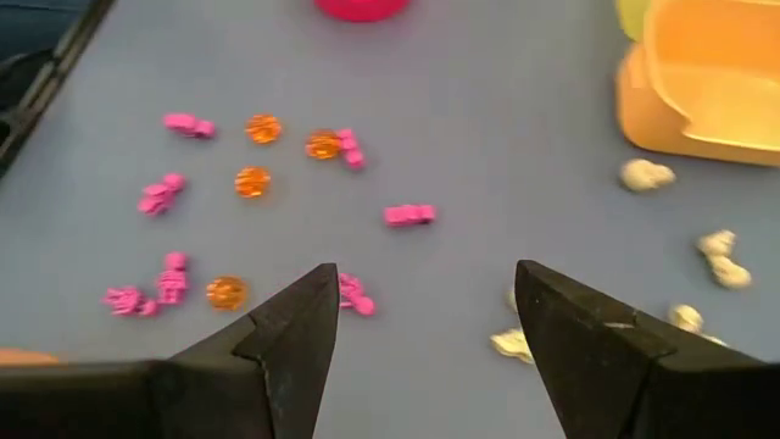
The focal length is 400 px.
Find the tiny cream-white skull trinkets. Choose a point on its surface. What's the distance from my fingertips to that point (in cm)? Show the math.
Where the fingertips would meet: pixel (427, 286), depth ≈ 10.9 cm
Tiny cream-white skull trinkets: pixel (645, 174), depth ≈ 27.9 cm
Ahead = object depth − fingertip depth = 27.9 − 10.9 = 17.0 cm
Right of the fingertips ≈ 17.2 cm
Down from the fingertips ≈ -4.9 cm
Total distance = √(ahead² + right² + down²) = √(17.0² + 17.2² + (-4.9)²) = 24.7 cm
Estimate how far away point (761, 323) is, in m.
0.262
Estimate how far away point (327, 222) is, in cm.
28.6
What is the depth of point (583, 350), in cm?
7.6
